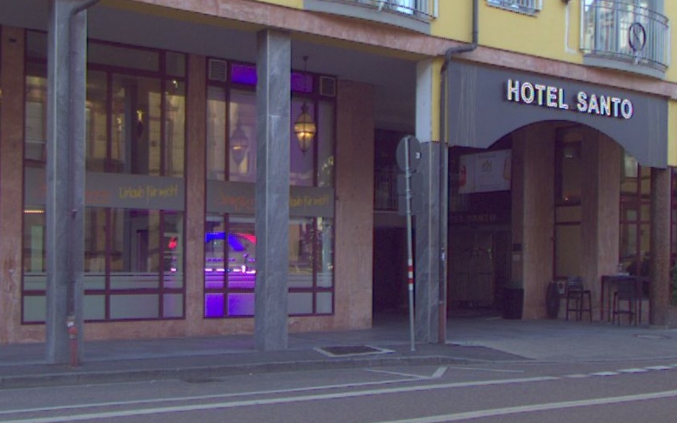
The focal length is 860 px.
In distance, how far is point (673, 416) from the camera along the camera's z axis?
763 centimetres

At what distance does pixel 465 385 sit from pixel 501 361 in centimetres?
226

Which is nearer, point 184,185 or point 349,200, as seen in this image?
point 184,185

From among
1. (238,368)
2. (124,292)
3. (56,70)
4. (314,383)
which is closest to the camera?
(314,383)

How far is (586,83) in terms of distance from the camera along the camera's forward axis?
61.1 ft

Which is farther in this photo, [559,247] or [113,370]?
[559,247]

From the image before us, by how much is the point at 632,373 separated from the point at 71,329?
23.2 ft

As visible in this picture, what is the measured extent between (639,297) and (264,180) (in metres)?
10.5

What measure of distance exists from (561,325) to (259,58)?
7.32 meters

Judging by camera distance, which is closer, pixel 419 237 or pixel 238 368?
pixel 238 368

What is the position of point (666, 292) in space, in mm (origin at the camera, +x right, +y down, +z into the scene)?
(7277, 1793, 20422)

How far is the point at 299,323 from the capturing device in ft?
44.9

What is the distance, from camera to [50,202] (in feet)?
37.5

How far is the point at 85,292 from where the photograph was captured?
14568 mm

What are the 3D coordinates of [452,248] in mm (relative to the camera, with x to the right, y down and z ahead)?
(3303, 1072, 26115)

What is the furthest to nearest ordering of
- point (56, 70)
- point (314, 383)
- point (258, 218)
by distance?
point (258, 218) → point (56, 70) → point (314, 383)

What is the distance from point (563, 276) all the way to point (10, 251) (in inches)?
575

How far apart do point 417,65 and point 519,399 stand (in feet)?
29.5

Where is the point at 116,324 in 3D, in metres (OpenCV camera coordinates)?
(-3.18, 1.54, 11.92)

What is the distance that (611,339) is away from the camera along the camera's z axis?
49.3ft

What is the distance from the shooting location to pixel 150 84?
18346mm

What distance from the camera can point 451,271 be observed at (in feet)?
85.9

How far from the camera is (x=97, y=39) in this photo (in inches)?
588
